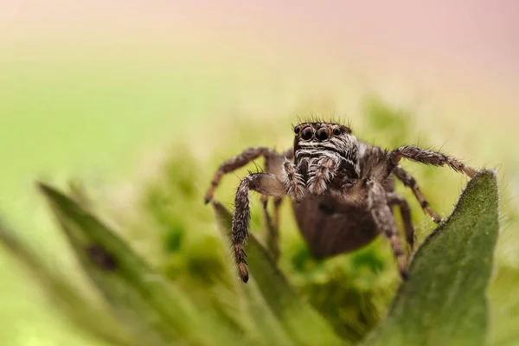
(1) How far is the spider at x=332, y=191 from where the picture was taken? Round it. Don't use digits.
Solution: five centimetres
